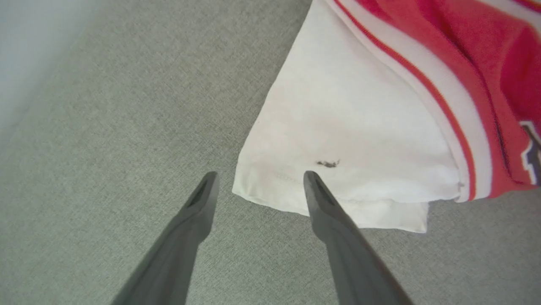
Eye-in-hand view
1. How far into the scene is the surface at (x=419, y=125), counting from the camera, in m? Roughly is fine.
0.12m
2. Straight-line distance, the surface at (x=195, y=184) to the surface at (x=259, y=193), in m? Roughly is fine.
0.05m
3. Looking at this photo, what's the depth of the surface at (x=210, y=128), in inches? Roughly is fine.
6in
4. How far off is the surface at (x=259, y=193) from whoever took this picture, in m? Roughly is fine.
0.14m
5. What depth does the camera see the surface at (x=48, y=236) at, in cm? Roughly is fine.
17cm
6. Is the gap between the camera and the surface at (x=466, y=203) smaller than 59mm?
no
